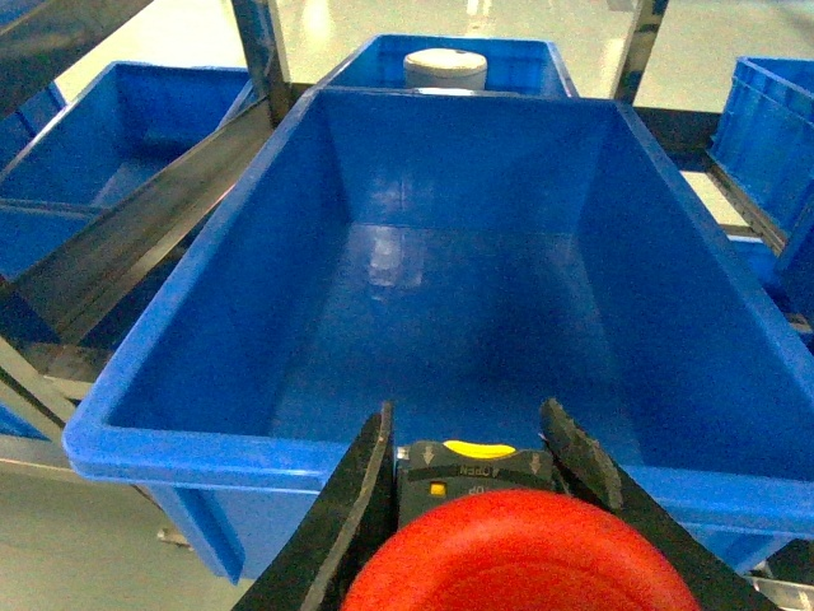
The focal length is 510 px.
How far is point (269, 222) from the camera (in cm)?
41.6
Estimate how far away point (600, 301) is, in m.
0.546
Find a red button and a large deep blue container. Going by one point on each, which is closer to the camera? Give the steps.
Red button: at (523, 555), depth ≈ 5.9 cm
Large deep blue container: at (190, 447), depth ≈ 20.8 cm
Comparison: 5.9 < 20.8
Closer: red button
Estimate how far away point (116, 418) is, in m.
0.225
